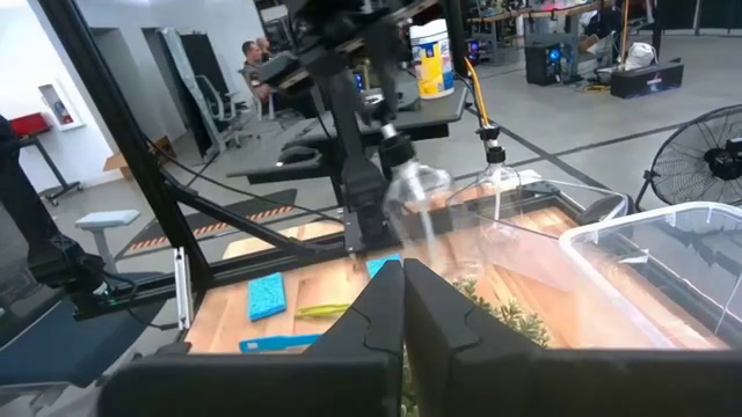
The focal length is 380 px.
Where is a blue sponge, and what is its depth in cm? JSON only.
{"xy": [267, 295], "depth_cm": 67.6}
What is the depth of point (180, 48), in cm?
494.1
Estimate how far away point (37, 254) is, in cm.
68.0
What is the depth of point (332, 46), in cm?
36.1
